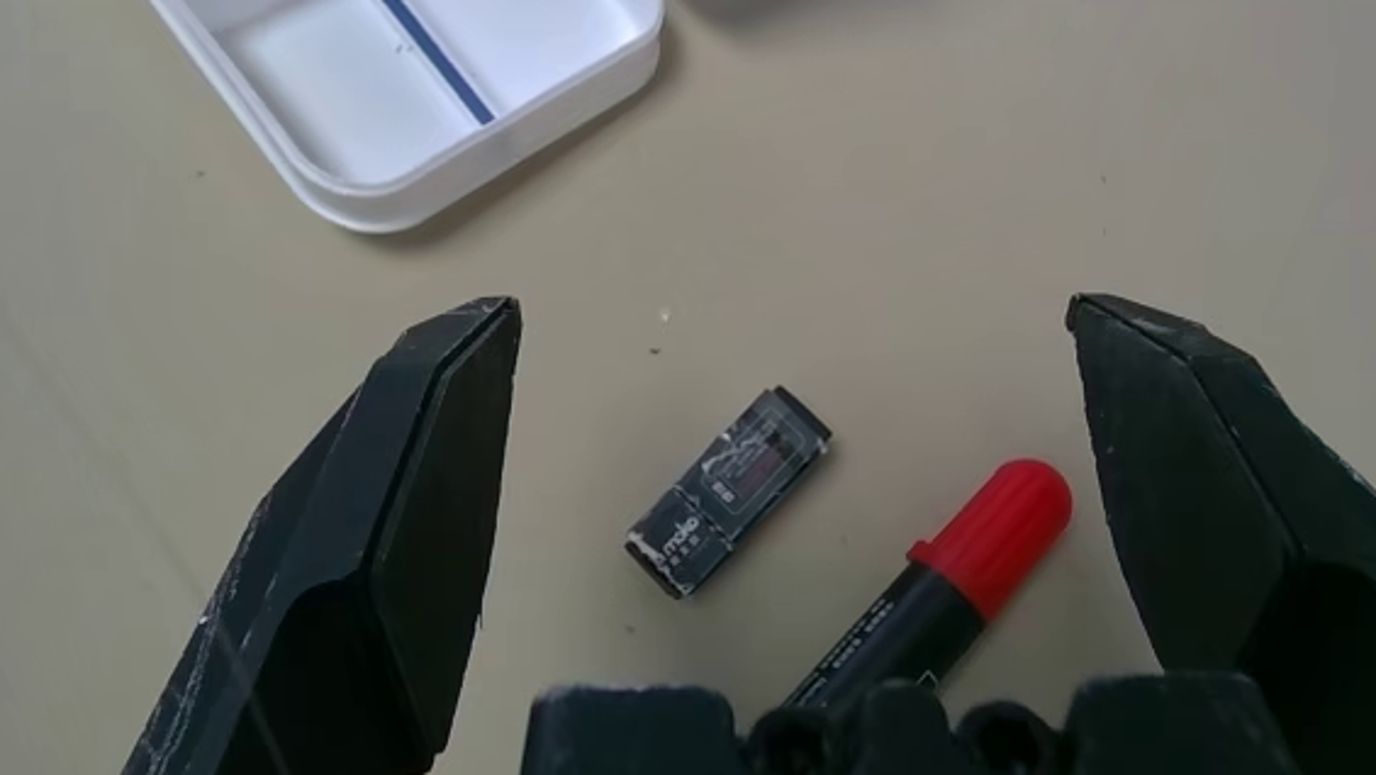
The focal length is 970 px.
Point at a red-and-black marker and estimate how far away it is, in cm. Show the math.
Location: (960, 581)
Opposite edges: (904, 573), (977, 634)
Apparent span = sqrt((977 - 904)^2 + (634 - 573)^2) = 95 px
Real span: about 1.7 cm
Distance from the camera = focal length * real span / apparent span = 970 * 1.7 / 95 = 17.4 cm
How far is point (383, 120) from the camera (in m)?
0.21
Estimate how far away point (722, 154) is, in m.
0.22
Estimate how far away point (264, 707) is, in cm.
7.0
